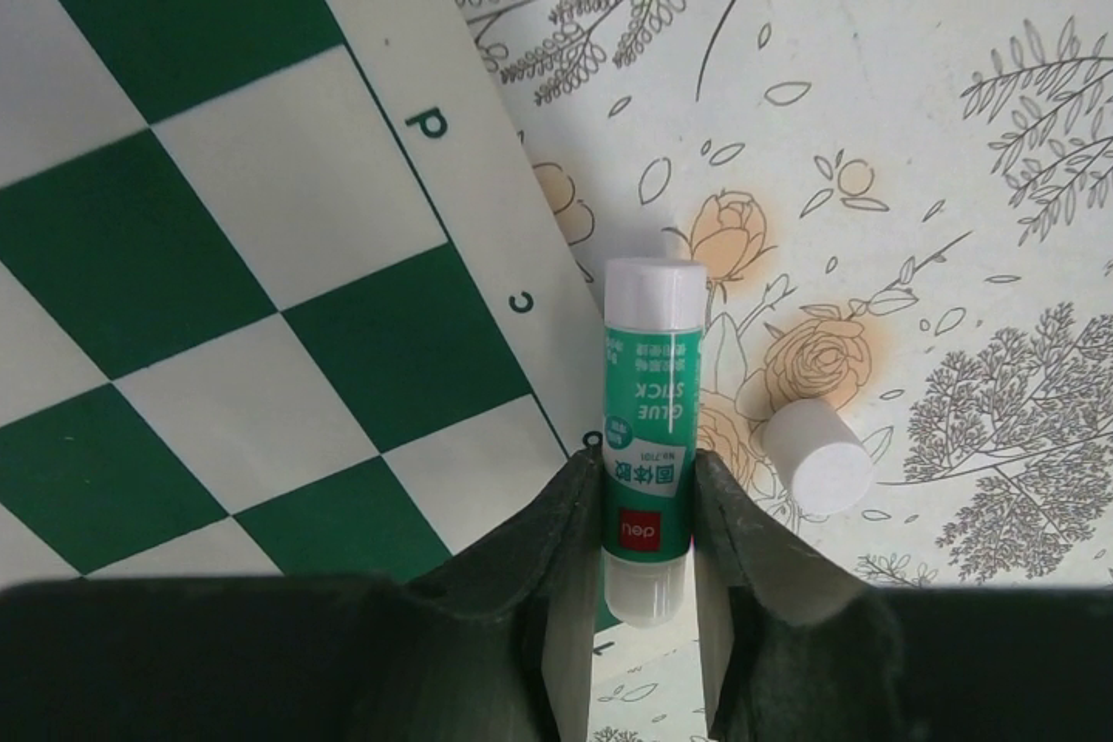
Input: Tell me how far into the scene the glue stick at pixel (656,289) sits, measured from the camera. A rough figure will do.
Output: The distance between the lens and the glue stick at pixel (656,289) is 120 mm.
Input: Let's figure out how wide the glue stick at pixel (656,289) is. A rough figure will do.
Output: Measured across, the glue stick at pixel (656,289) comes to 18 mm.
